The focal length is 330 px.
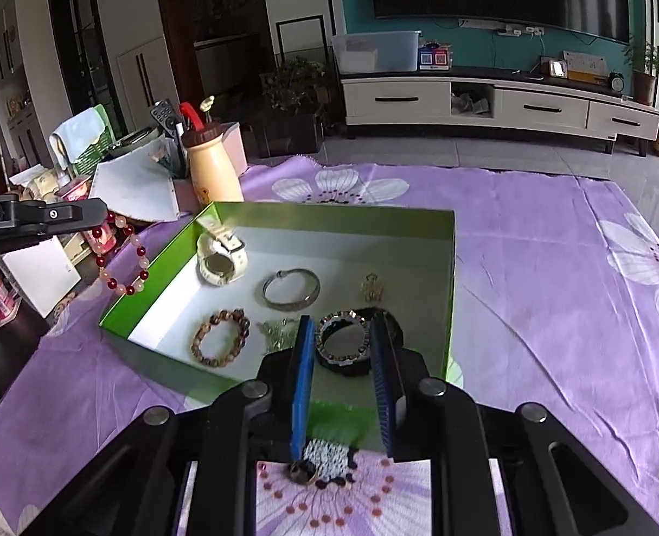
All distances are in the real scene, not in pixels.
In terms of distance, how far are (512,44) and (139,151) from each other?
79.82 inches

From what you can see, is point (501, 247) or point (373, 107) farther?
point (373, 107)

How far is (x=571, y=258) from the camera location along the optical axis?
12.30 inches

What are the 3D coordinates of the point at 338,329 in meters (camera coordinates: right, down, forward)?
(0.007, 0.053, 0.287)

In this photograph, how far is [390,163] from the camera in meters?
1.577

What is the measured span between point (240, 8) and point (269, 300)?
388.8 centimetres

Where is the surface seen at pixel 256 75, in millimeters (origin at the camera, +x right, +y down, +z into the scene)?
(-859, -2153, 3275)

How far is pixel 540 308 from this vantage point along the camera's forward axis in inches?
10.80

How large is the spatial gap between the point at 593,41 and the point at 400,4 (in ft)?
4.102

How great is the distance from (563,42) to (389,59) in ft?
3.710

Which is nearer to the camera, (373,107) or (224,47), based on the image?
(373,107)

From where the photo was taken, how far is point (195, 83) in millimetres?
2323

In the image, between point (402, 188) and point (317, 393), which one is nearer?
point (317, 393)

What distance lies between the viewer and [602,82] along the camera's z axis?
1299mm

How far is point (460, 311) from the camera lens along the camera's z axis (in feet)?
0.962

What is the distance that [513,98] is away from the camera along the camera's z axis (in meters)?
1.411

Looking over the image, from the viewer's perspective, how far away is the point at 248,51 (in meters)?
3.071

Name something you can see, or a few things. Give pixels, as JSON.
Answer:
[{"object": "red-and-cream bead bracelet", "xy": [123, 262]}]
